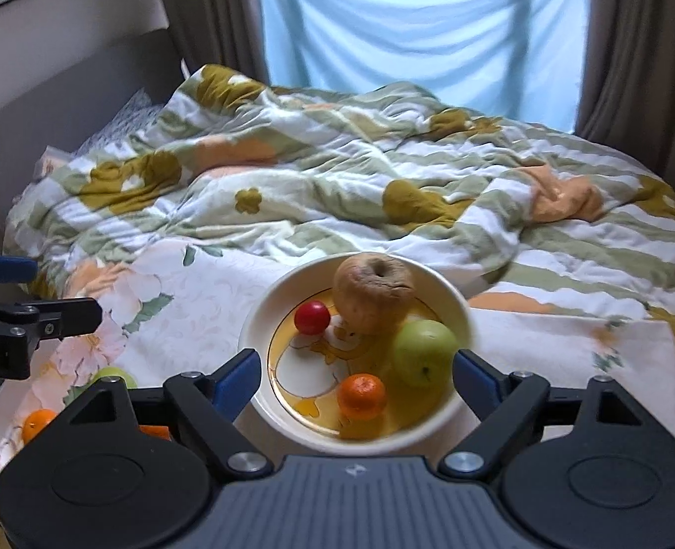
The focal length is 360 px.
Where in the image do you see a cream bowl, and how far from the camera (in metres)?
(248, 338), 0.302 metres

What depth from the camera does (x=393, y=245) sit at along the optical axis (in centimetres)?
67.1

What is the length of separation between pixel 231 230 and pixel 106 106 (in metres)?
0.94

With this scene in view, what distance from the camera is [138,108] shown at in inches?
47.33

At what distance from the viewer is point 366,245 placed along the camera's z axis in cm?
68.7

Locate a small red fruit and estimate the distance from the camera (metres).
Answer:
(312, 317), 0.317 metres

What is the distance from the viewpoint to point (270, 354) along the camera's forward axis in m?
0.32

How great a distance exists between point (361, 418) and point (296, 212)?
562 mm

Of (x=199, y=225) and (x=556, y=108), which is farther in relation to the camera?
(x=556, y=108)

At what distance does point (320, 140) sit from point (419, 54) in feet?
2.23

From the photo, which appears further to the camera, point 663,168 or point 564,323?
point 663,168

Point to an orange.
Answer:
(37, 420)

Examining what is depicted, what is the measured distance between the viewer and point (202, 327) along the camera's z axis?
353 millimetres

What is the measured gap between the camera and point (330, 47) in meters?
1.32

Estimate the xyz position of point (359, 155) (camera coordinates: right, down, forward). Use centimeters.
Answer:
(5.1, -28.0, 84.3)

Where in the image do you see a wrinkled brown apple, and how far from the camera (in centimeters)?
[374, 291], 28.2 centimeters

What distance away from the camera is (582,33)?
87.6 centimetres

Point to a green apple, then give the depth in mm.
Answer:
(423, 352), 257 mm

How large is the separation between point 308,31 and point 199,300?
1384mm

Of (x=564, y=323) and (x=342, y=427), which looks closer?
(x=342, y=427)

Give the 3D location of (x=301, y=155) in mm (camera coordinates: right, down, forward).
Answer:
(-93, -297, 895)

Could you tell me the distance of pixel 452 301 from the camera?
310 millimetres
